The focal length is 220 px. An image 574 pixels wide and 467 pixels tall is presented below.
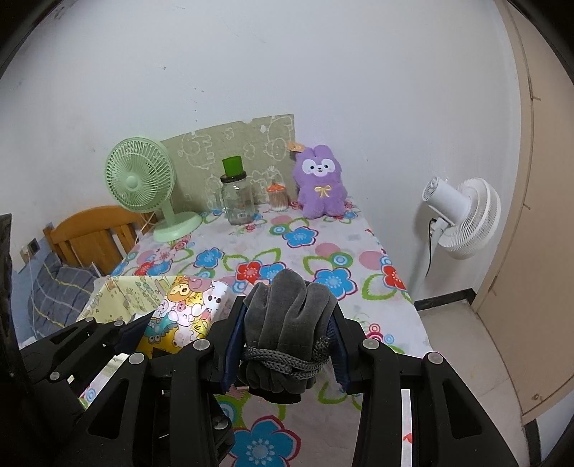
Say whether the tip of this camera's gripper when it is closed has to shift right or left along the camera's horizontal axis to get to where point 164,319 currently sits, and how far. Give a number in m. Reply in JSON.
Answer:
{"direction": "left", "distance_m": 0.078}

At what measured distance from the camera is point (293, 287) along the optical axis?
9.9 centimetres

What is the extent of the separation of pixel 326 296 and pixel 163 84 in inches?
31.25

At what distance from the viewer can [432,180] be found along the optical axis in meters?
0.577

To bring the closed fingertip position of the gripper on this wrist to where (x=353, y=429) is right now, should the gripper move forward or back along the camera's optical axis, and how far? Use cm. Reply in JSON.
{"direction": "forward", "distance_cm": 4.6}

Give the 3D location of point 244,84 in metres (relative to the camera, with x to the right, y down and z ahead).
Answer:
(-0.120, -0.481, 0.523)

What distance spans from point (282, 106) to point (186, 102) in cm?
30.8

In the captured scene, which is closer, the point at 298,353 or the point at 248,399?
the point at 298,353

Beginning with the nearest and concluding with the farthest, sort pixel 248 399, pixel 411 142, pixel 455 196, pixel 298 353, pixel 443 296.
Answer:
pixel 298 353, pixel 248 399, pixel 455 196, pixel 411 142, pixel 443 296

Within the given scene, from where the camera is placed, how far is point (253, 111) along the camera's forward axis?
1.885ft

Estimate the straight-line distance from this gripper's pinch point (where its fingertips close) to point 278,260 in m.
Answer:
0.329

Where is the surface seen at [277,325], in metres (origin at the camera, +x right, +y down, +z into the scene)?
(-0.003, 0.034, 0.090)

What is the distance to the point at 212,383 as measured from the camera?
0.063m

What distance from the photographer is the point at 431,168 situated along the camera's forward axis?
0.645 meters

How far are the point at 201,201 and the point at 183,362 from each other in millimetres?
744

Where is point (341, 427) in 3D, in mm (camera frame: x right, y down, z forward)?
(63, 203, 180)

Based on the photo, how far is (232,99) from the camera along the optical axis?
0.549 metres

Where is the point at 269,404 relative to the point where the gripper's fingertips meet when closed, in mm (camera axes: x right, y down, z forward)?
(-19, 154, 87)

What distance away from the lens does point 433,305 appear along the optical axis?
3.493 feet

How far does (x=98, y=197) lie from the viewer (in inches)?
27.17

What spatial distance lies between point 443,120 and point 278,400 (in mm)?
896

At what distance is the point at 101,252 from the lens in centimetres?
81.4

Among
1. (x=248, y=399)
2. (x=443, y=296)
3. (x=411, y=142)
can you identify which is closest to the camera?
(x=248, y=399)

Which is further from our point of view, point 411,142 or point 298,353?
point 411,142

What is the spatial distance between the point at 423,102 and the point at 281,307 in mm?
814

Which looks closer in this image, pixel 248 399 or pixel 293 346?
pixel 293 346

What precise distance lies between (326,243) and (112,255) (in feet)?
3.223
